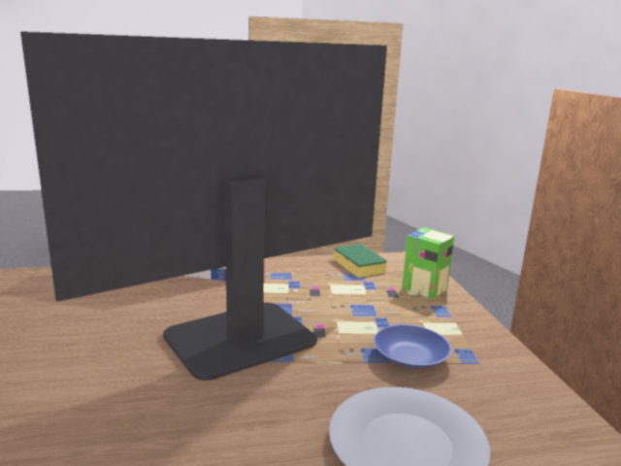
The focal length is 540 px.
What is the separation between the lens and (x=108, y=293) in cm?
105.2

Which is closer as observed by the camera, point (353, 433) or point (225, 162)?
point (353, 433)

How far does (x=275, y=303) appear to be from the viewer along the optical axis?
1.037 metres

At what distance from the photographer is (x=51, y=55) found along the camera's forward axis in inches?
24.72

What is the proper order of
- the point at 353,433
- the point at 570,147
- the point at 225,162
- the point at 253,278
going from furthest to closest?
the point at 570,147, the point at 253,278, the point at 225,162, the point at 353,433

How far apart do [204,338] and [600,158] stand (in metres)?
0.879

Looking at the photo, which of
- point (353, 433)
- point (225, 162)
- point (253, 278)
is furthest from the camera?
point (253, 278)

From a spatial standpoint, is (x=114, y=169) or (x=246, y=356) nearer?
(x=114, y=169)

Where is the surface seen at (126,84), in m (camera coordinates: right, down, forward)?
(-0.232, -0.186, 0.683)

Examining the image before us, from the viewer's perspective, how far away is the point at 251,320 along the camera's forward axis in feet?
2.862

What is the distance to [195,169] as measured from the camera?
76.9 cm

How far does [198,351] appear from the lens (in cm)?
84.9

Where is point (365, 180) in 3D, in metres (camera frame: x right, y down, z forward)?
(0.096, -0.093, 0.954)

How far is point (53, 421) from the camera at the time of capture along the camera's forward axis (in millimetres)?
701

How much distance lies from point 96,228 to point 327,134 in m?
0.382

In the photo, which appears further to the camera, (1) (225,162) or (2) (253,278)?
(2) (253,278)

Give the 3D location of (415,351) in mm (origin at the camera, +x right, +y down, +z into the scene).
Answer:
(172, 194, 884)

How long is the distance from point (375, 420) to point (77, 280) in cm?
43.8

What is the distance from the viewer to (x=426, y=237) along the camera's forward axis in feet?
3.520

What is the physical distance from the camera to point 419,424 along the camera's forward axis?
2.351 ft

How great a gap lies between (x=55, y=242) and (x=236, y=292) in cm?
26.9

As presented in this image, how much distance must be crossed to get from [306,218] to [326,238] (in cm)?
6.1

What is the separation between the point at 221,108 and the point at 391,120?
2.213m
